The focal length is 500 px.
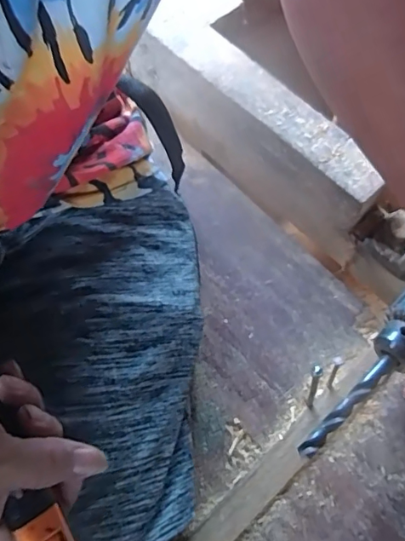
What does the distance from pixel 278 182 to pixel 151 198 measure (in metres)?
0.189

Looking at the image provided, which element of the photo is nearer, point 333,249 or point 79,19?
point 79,19

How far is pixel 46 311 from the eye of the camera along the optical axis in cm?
34.8

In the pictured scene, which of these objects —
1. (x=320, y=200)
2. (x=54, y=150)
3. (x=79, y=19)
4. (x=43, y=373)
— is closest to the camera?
(x=79, y=19)

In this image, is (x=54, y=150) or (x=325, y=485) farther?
(x=325, y=485)

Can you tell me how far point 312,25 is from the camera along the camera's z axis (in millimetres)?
331

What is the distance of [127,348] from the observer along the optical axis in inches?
14.56

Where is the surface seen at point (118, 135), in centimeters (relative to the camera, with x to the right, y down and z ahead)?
(-6.3, -10.1, 37.5)

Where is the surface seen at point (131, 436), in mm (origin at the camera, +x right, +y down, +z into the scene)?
(-50, 117, 355)

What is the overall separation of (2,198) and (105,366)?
0.438ft

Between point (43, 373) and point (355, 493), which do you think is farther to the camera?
point (355, 493)

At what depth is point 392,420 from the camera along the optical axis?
43.1 cm

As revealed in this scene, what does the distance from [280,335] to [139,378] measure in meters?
0.154

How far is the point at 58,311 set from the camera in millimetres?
350

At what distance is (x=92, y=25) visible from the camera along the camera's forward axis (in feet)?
0.756

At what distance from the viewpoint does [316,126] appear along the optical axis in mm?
491

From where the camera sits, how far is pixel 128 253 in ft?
1.275

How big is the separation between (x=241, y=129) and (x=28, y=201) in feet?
0.969

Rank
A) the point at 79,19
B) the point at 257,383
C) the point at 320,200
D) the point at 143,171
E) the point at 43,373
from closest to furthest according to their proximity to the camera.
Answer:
the point at 79,19
the point at 43,373
the point at 143,171
the point at 257,383
the point at 320,200

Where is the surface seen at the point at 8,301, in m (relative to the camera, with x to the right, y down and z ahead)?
(-0.130, 0.021, 0.339)

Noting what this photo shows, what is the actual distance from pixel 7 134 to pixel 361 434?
358 mm

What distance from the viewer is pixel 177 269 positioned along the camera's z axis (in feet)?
1.359

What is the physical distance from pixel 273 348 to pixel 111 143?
0.759 feet
